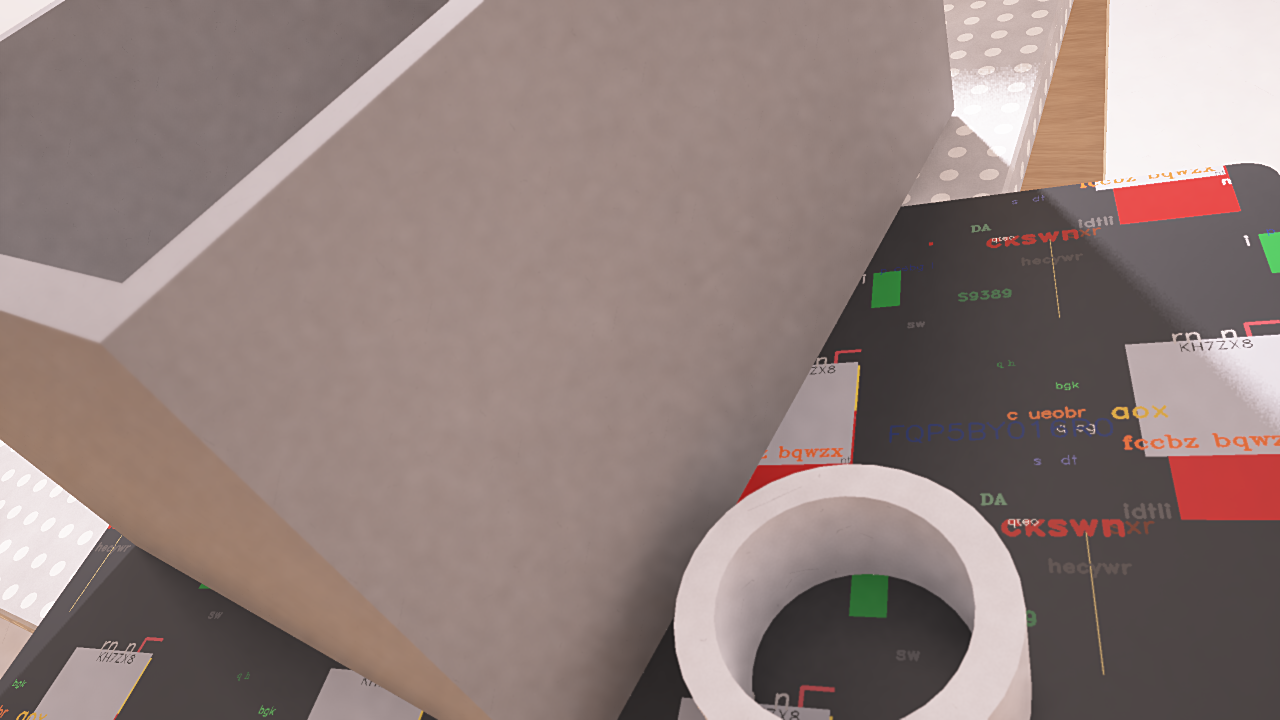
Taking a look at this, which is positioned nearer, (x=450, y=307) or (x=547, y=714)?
(x=450, y=307)

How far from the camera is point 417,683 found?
0.937 ft

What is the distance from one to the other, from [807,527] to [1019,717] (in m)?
0.083

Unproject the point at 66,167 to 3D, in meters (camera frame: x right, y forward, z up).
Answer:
(-0.258, 0.403, 0.087)

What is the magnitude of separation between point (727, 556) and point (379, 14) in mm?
395

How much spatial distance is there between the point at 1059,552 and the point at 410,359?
0.742ft

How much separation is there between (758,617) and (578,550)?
75 millimetres

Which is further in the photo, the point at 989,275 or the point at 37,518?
the point at 37,518

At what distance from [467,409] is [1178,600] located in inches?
8.94

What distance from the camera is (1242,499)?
29.5 centimetres

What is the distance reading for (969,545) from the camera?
26.3cm

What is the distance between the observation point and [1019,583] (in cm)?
25.0

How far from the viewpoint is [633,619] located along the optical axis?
312 mm

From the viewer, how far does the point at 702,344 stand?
31.9 centimetres

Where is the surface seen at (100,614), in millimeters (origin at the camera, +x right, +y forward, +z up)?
(-266, 441, -125)

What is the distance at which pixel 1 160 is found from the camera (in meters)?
0.382

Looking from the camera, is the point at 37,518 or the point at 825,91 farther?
the point at 37,518

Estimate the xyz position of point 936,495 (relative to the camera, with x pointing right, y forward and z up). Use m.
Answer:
(0.092, 0.278, -0.042)

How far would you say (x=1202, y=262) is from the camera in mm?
368

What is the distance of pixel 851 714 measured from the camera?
28.9 cm

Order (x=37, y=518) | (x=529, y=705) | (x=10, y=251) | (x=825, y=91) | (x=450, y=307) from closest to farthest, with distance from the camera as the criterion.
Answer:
(x=450, y=307)
(x=529, y=705)
(x=825, y=91)
(x=10, y=251)
(x=37, y=518)

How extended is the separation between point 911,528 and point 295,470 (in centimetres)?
18.8

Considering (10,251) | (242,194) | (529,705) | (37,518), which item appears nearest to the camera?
(242,194)
